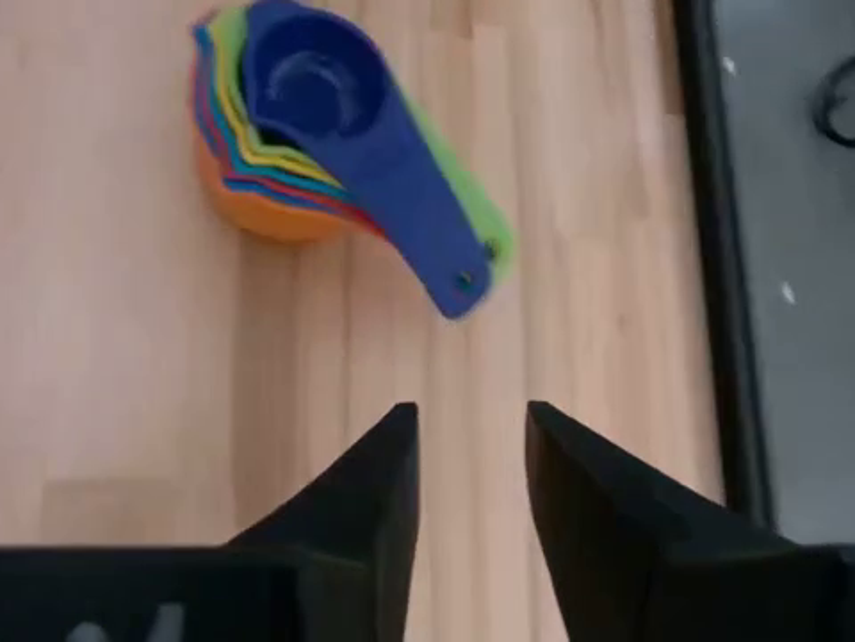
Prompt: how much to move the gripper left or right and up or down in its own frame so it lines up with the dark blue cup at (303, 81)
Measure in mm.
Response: left: 56 mm, then up: 66 mm

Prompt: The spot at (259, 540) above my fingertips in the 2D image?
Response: no

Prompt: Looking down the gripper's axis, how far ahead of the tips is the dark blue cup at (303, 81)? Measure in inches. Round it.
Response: 5 in

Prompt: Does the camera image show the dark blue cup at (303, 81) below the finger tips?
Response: no

